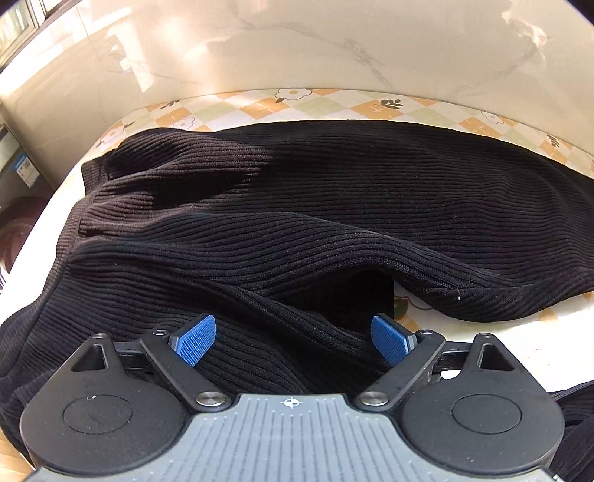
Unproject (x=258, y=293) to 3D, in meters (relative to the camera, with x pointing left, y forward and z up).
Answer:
(0.024, 0.165, -0.026)

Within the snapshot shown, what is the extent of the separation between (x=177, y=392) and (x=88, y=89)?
0.66 metres

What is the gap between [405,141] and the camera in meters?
0.27

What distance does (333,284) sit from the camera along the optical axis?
0.17 metres

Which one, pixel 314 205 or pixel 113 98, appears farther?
pixel 113 98

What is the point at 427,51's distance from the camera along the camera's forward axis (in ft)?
0.95

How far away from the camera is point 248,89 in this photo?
16.12 inches

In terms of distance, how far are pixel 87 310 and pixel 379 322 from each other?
23.1 cm

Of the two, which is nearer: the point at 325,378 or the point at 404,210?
the point at 325,378

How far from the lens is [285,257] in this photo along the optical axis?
0.558ft

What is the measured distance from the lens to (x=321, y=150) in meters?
0.25

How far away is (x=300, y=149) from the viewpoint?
0.25 meters

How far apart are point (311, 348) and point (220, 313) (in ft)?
0.20

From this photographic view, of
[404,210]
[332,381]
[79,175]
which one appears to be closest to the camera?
[332,381]

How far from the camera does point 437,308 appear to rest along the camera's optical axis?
170 millimetres

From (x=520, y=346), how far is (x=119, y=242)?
337 millimetres

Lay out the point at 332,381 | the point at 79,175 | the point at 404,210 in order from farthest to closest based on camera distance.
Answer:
the point at 79,175 > the point at 404,210 > the point at 332,381

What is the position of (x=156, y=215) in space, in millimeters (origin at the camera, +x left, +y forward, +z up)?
(140, 246, 34)

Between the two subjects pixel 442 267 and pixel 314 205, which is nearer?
pixel 442 267

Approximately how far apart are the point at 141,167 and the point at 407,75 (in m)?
0.39

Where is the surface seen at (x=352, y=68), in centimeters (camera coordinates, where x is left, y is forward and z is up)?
(-8.2, 35.1, 27.7)

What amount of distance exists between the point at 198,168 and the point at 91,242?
5.11 inches

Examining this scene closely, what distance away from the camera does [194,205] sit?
24.8 centimetres
